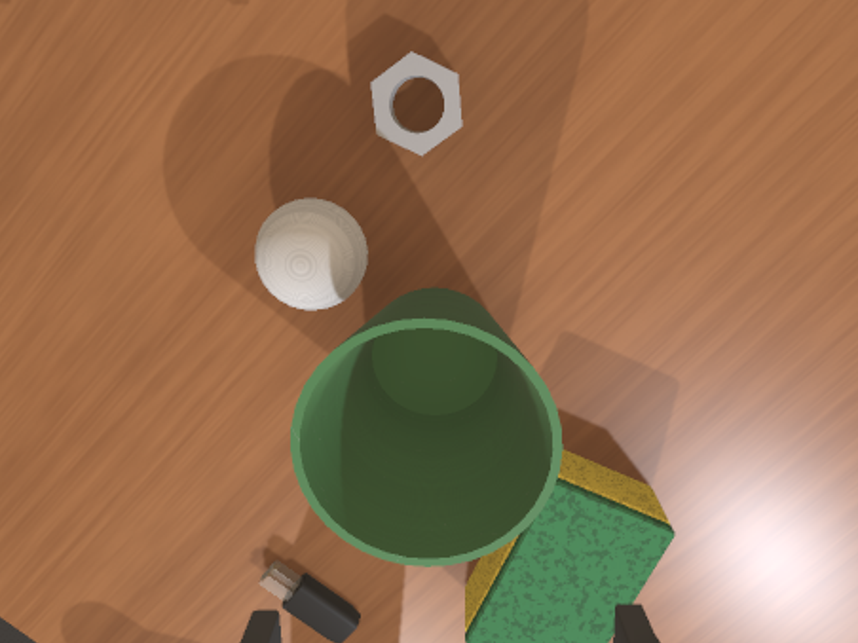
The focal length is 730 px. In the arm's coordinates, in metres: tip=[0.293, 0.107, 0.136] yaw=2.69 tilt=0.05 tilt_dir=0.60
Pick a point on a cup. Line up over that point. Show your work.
Cup: at (428, 435)
Spot straight below the gripper: (452, 366)
Gap right in the image ≈ -0.011 m
Gap up in the image ≈ -0.024 m
Image right, in the arm's axes = (cos(yaw), sin(yaw)) = (cos(2.69), sin(2.69)) = (-0.900, 0.436)
Image up, in the arm's axes = (-sin(yaw), cos(yaw)) = (-0.436, -0.900)
Move = gap right × image right + gap up × image up = -0.011 × (-0.900, 0.436) + (-0.024) × (-0.436, -0.900) = (0.020, 0.017) m
Target = tip + move = (0.293, 0.107) + (0.020, 0.017) = (0.313, 0.124) m
Distance to move = √(0.020² + 0.017²) = 0.026 m
Lined up already (within 0.02 m)? 0.026 ≥ 0.02, so no
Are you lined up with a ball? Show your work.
Ball: at (310, 255)
Spot straight below the gripper: (452, 366)
Gap right in the image ≈ -0.050 m
Gap up in the image ≈ 0.057 m
Image right, in the arm's axes = (cos(yaw), sin(yaw)) = (cos(2.69), sin(2.69)) = (-0.900, 0.436)
Image up, in the arm's axes = (-sin(yaw), cos(yaw)) = (-0.436, -0.900)
Move = gap right × image right + gap up × image up = -0.050 × (-0.900, 0.436) + 0.057 × (-0.436, -0.900) = (0.020, -0.073) m
Target = tip + move = (0.293, 0.107) + (0.020, -0.073) = (0.313, 0.034) m
Distance to move = √(0.020² + (-0.073)²) = 0.076 m
Lined up (within 0.02 m)? 0.076 ≥ 0.02, so no
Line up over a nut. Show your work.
Nut: at (386, 103)
Spot straight below the gripper: (452, 366)
Gap right in the image ≈ -0.024 m
Gap up in the image ≈ 0.109 m
Image right, in the arm's axes = (cos(yaw), sin(yaw)) = (cos(2.69), sin(2.69)) = (-0.900, 0.436)
Image up, in the arm's axes = (-sin(yaw), cos(yaw)) = (-0.436, -0.900)
Move = gap right × image right + gap up × image up = -0.024 × (-0.900, 0.436) + 0.109 × (-0.436, -0.900) = (-0.026, -0.109) m
Target = tip + move = (0.293, 0.107) + (-0.026, -0.109) = (0.267, -0.002) m
Distance to move = √((-0.026)² + (-0.109)²) = 0.112 m
Lined up already (within 0.02 m)? 0.112 ≥ 0.02, so no
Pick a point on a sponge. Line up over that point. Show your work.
Sponge: at (568, 573)
Spot straight below the gripper: (452, 366)
Gap right in the image ≈ 0.046 m
Gap up in the image ≈ -0.077 m
Image right, in the arm's axes = (cos(yaw), sin(yaw)) = (cos(2.69), sin(2.69)) = (-0.900, 0.436)
Image up, in the arm's axes = (-sin(yaw), cos(yaw)) = (-0.436, -0.900)
Move = gap right × image right + gap up × image up = 0.046 × (-0.900, 0.436) + (-0.077) × (-0.436, -0.900) = (-0.008, 0.089) m
Target = tip + move = (0.293, 0.107) + (-0.008, 0.089) = (0.285, 0.196) m
Distance to move = √((-0.008)² + 0.089²) = 0.089 m
Lined up already (within 0.02 m)? 0.089 ≥ 0.02, so no
